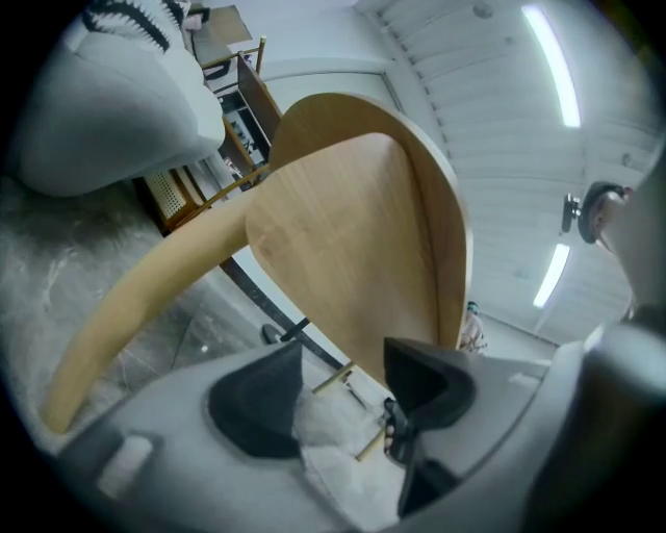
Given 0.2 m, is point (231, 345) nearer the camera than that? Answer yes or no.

No.

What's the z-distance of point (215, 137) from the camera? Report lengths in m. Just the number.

0.275

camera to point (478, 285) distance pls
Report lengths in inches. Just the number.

101.1

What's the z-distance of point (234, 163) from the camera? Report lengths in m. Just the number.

0.636

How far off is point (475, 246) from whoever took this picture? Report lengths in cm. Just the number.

221.7

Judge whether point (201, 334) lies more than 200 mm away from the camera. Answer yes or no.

Yes.

